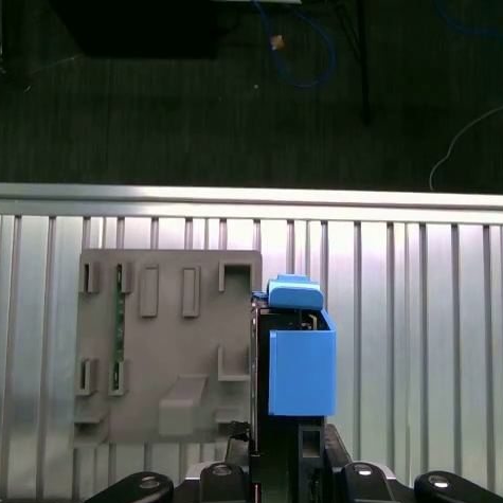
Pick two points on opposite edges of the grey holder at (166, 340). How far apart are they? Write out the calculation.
Real size ≈ 21.5 cm
Edges: (166, 442), (168, 250)
Size in pixels = √((168 − 166)² + (442 − 250)²) = 192 px
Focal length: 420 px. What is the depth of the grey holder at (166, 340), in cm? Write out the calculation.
Depth = focal length × real size ÷ size in pixels = 420 × 21.5 ÷ 192 = 47.0 cm
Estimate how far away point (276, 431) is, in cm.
12.6
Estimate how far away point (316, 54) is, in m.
1.339
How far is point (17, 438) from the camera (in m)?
0.464
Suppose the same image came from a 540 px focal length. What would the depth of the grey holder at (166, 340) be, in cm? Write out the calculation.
Depth = focal length × real size ÷ size in pixels = 540 × 21.5 ÷ 192 = 60.5 cm
